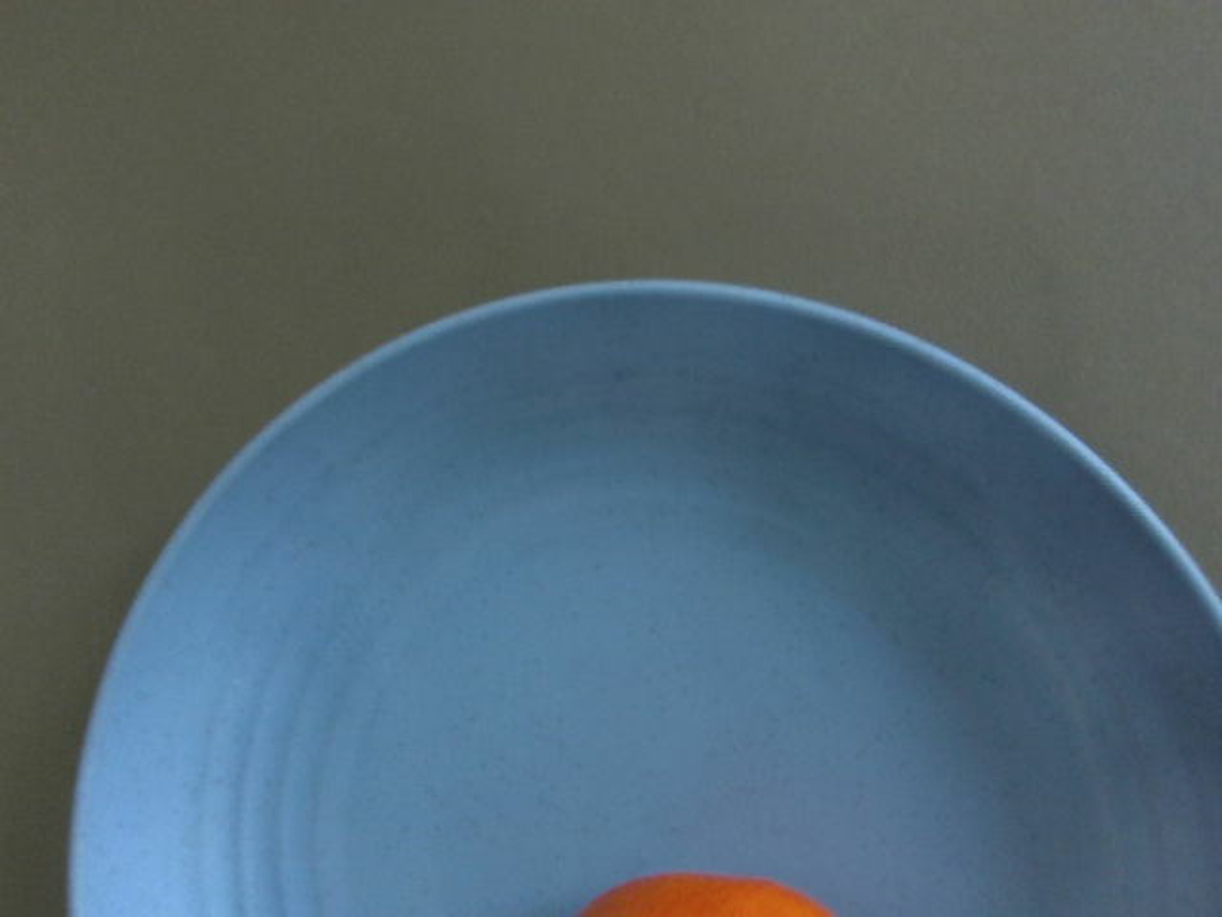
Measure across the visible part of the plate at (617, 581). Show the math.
Physical span ≈ 12.7 cm
Opposite edges: (646, 281), (646, 872)
Apparent span = 872 − 281 = 591 px
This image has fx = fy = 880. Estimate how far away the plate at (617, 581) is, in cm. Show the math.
Depth = focal length × physical span ÷ apparent span = 880 × 12.7 ÷ 591 = 18.9 cm
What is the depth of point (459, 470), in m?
0.196
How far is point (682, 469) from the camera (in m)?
0.196
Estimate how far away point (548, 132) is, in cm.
21.0
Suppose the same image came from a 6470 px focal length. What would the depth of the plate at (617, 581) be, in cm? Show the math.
Depth = focal length × physical span ÷ apparent span = 6470 × 12.7 ÷ 591 = 139.0 cm
